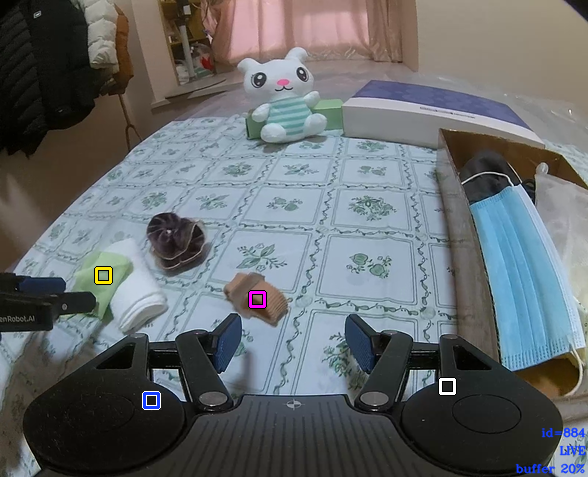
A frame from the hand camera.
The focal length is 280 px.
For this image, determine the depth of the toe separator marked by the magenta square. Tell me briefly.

Depth: 19.5 cm.

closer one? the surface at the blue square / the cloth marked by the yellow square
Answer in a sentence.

The surface at the blue square is in front.

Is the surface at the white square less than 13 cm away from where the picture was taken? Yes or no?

Yes.

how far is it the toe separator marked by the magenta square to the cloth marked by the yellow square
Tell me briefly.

About 15.4 cm, straight-line.

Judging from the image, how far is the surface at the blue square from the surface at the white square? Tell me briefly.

Just about 7.8 cm.

